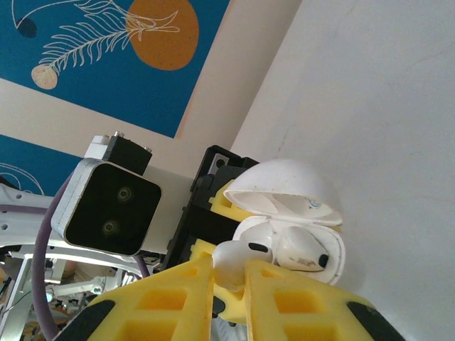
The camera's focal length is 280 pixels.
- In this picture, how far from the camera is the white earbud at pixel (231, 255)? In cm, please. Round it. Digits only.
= 9
